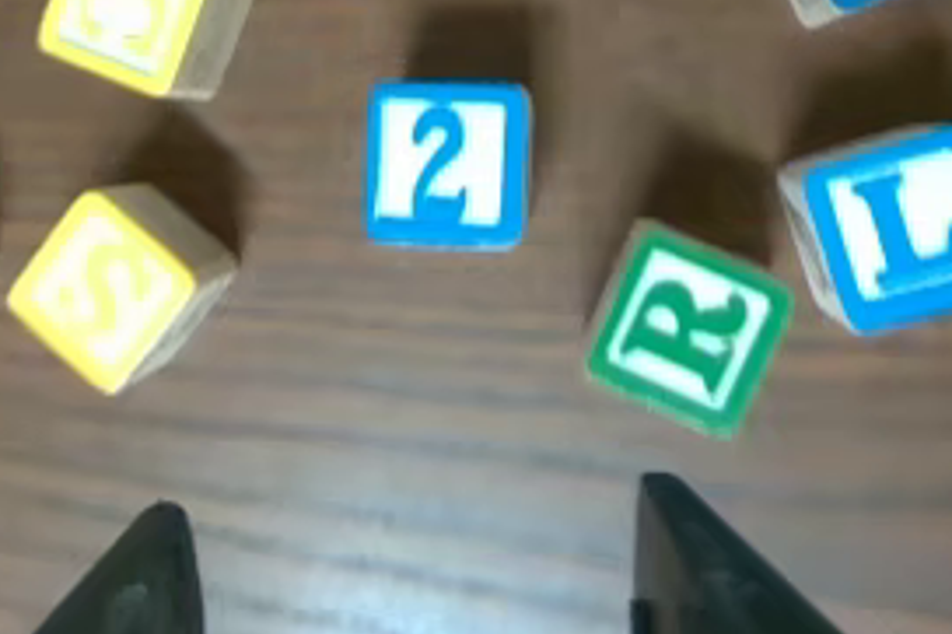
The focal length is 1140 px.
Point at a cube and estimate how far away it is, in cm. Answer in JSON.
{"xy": [890, 197], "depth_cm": 19.9}
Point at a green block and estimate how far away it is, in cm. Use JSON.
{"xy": [694, 313], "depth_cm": 20.5}
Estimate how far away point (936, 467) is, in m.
0.228
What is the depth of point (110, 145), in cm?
25.7
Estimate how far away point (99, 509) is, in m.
0.260
